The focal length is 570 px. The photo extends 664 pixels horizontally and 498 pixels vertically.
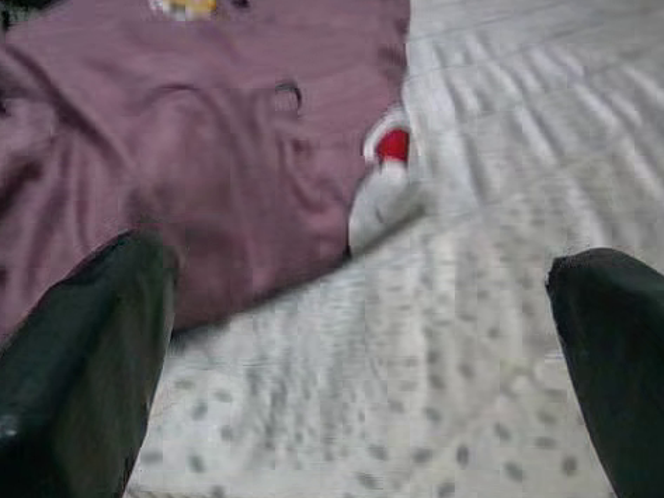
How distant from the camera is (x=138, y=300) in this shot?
0.262 ft

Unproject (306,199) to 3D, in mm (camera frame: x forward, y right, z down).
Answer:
(317, -14, -27)

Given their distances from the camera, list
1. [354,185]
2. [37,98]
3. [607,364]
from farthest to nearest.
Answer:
[354,185]
[37,98]
[607,364]

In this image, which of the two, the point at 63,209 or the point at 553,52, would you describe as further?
the point at 553,52

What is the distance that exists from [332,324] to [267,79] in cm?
25.4

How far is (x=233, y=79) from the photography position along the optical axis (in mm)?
460

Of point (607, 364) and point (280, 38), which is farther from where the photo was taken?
point (280, 38)

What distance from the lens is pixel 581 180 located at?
42.2 cm

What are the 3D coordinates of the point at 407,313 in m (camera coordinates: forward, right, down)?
(0.295, 0.039, 0.033)

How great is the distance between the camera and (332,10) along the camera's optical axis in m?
0.663

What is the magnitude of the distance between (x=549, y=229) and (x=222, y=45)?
0.351m

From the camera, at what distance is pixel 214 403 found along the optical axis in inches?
9.47

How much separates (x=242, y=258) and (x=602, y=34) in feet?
2.253

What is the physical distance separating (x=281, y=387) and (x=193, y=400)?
3.8 cm

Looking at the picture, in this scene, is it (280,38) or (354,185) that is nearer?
(354,185)

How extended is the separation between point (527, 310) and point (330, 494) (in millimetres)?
148

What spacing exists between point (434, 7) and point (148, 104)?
2.153ft

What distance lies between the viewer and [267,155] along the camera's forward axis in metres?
0.308

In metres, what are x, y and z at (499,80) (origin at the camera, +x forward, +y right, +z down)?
(0.587, 0.171, -0.173)

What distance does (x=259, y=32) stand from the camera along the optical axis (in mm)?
582

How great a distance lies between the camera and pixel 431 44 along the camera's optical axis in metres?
0.674

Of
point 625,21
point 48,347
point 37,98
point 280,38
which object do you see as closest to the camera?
point 48,347

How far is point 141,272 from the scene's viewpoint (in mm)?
83
